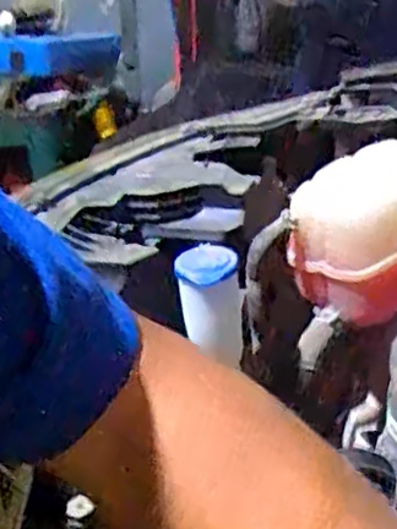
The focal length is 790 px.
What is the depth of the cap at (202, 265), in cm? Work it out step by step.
Opposite edges: (173, 264), (238, 264)
Physical size ≈ 5.5 cm
Apparent size = 238 - 173 = 65 px
Distance = focal length × physical size / apparent size = 790 × 5.5 / 65 = 66.8 cm
